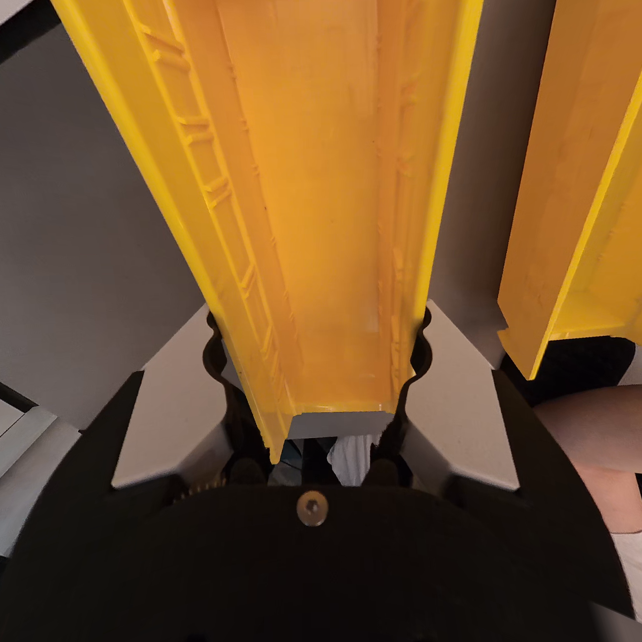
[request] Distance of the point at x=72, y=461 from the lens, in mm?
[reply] 62
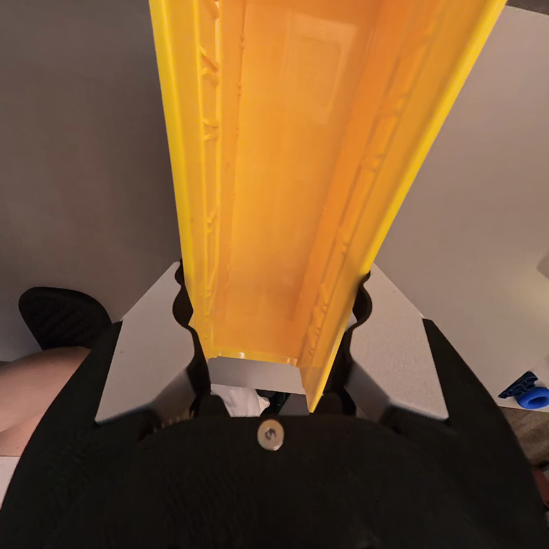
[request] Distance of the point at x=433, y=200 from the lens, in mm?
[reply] 269
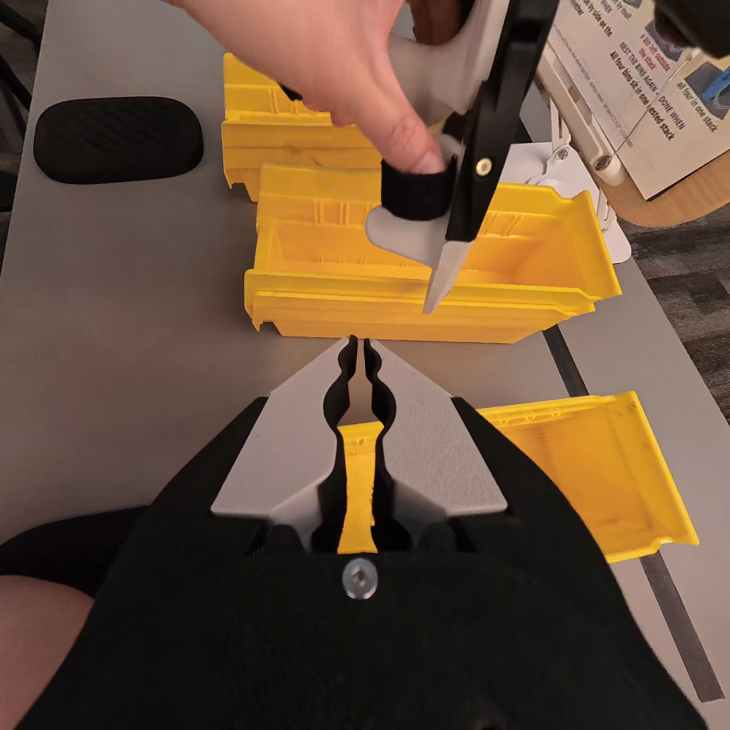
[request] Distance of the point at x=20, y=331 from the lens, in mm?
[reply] 303
